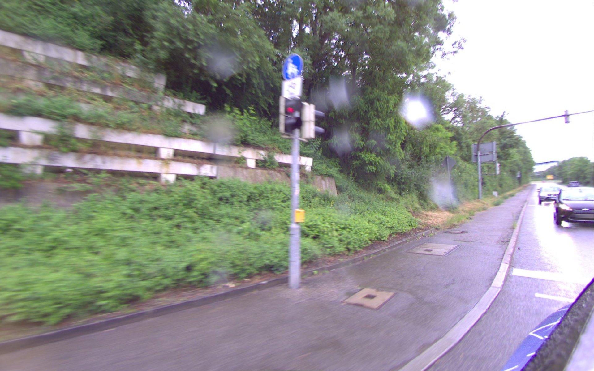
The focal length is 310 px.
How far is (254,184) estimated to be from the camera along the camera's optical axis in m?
7.98

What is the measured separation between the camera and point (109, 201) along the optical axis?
5.76m

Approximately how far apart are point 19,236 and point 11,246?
0.75ft

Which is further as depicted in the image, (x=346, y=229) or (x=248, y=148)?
(x=248, y=148)

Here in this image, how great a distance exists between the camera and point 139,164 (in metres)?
6.67

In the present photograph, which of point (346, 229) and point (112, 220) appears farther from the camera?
point (346, 229)

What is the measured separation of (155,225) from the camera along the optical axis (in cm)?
563

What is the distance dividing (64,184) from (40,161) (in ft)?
1.90

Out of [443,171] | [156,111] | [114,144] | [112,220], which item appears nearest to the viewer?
[112,220]

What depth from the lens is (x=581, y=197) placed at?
1401 cm

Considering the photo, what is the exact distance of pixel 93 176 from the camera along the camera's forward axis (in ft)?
19.9

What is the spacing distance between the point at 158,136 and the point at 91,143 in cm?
133

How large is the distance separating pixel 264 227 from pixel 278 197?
1.38 metres

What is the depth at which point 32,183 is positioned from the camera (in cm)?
535

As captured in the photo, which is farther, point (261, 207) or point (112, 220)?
point (261, 207)

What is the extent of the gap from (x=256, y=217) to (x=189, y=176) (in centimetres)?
201

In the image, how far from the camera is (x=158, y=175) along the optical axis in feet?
23.3

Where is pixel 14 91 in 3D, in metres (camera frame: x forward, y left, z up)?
(5.79, 5.25, 1.65)

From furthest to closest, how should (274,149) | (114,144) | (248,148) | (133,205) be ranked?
1. (274,149)
2. (248,148)
3. (114,144)
4. (133,205)

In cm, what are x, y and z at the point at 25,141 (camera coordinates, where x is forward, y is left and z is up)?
(555, 483, 71)

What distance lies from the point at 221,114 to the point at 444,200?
12.8 meters

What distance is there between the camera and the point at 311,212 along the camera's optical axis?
300 inches

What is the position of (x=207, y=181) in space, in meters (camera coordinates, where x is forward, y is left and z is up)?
(7.34, 2.04, 0.01)
